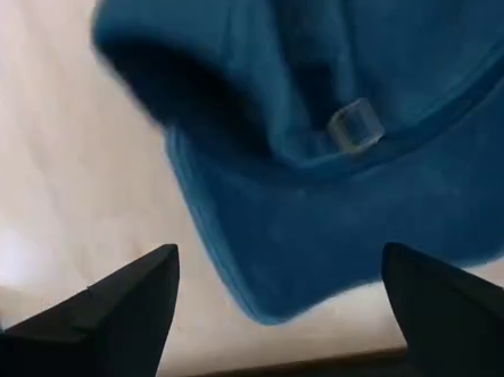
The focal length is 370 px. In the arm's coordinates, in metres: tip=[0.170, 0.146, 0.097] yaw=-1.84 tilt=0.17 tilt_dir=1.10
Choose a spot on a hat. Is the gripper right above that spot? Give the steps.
Hat: pixel (355, 137)
Where the gripper would land: (291, 176)
Error right in the image ≈ 0.029 m
Error up in the image ≈ 0.022 m
Image right, in the arm's axes = (cos(yaw), sin(yaw)) = (cos(-1.84), sin(-1.84)) = (-0.266, -0.964)
Image up, in the arm's axes = (-sin(yaw), cos(yaw)) = (0.964, -0.266)
Move = error right × image right + error up × image up = 0.029 × (-0.266, -0.964) + 0.022 × (0.964, -0.266) = (0.013, -0.034) m
Target = tip + move = (0.170, 0.146) + (0.013, -0.034) = (0.183, 0.112) m
Length of the move = √(0.013² + (-0.034)²) = 0.036 m
Lined up (within 0.02 m)? 0.036 ≥ 0.02, so no
